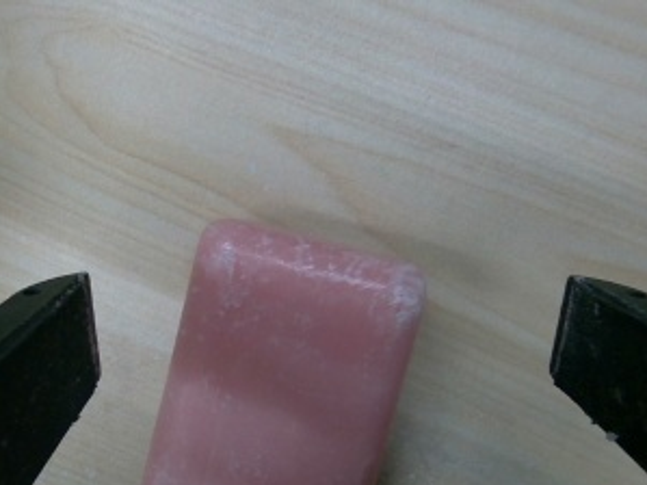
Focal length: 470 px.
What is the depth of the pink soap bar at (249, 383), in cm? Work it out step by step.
Actual size: about 5.3 cm
Endpoints: (172, 365), (391, 418)
Size in the image = sqrt((391 - 172)^2 + (418 - 365)^2) = 225 px
Depth = focal length * actual size / size in the image = 470 * 5.3 / 225 = 11.1 cm
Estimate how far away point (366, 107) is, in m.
0.129
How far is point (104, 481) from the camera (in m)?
0.141
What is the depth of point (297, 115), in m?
0.131
